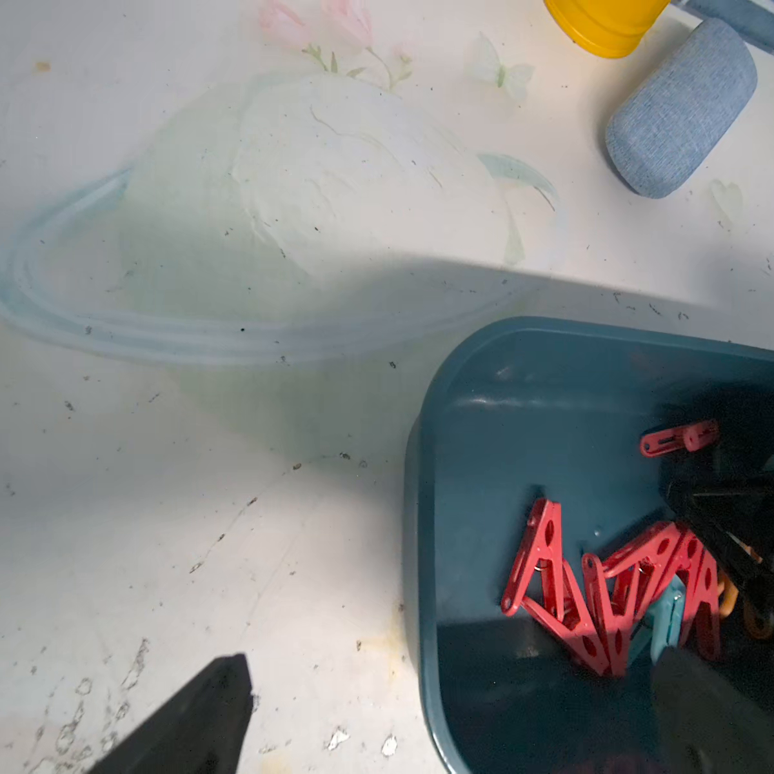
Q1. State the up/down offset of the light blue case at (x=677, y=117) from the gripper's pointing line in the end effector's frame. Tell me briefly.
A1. Go 11.9 cm up.

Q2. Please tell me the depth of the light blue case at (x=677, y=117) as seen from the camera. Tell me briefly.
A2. Somewhere near 26.9 cm.

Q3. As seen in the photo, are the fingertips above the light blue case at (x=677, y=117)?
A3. No.

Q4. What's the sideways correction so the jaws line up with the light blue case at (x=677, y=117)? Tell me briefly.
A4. Probably 14.0 cm right.

